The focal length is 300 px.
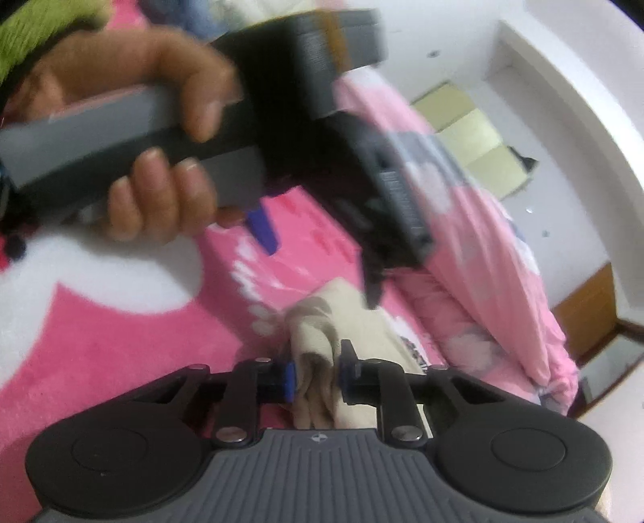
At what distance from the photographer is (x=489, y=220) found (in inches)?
21.41

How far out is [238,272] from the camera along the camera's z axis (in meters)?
0.193

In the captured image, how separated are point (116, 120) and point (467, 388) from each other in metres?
0.144

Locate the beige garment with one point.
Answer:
(322, 322)

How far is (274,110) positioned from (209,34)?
48.2 cm

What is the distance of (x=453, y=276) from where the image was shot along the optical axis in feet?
1.958

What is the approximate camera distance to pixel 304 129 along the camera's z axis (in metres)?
0.121

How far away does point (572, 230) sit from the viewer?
6.527 feet

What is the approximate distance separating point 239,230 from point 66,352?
0.170 metres

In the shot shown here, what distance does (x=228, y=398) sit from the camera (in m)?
0.072

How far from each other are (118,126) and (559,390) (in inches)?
44.54

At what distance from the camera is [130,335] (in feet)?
0.323

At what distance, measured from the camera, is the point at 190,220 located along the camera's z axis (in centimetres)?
11.8

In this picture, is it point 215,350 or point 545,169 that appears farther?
point 545,169

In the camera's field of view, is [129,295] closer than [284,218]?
Yes

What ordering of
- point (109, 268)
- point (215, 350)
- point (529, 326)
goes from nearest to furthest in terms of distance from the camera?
point (109, 268), point (215, 350), point (529, 326)

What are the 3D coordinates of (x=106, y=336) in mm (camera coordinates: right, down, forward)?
(-78, 22, 88)

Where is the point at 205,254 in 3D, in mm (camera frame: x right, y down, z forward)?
(-69, -13, 172)
